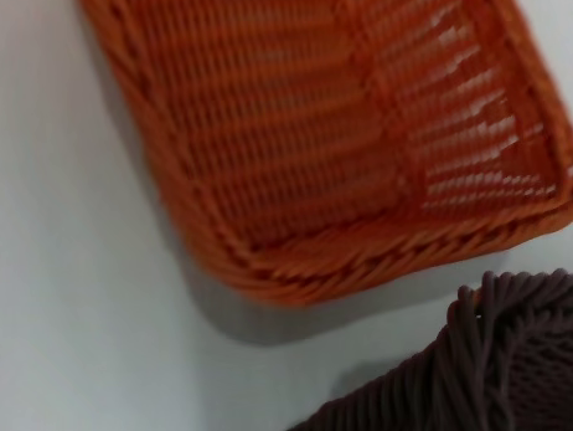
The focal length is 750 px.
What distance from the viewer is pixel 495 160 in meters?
0.39

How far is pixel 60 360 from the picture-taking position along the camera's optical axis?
30.3 centimetres

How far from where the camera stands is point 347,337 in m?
0.37

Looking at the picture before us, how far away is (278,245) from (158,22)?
122 mm

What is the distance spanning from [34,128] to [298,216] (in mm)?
129

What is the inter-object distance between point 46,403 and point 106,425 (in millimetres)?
25

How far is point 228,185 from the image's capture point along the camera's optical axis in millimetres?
355

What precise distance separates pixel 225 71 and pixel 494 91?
0.14 m

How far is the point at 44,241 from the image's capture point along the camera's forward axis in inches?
12.42

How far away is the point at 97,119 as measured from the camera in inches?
13.53

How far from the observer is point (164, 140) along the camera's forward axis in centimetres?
26.7

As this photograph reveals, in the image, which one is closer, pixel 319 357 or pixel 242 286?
pixel 242 286

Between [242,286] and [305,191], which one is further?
[305,191]

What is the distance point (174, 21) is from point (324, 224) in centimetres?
12.4

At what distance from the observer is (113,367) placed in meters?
0.31

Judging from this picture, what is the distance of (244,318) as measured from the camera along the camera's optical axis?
1.133ft

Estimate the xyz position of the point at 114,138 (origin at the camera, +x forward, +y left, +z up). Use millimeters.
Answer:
(344, 79, 35)

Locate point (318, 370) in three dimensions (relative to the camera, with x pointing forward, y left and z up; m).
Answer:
(0.352, -0.015, -0.073)

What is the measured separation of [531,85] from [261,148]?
0.461 ft

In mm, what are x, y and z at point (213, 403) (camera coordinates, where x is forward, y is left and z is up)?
(326, 32, -82)
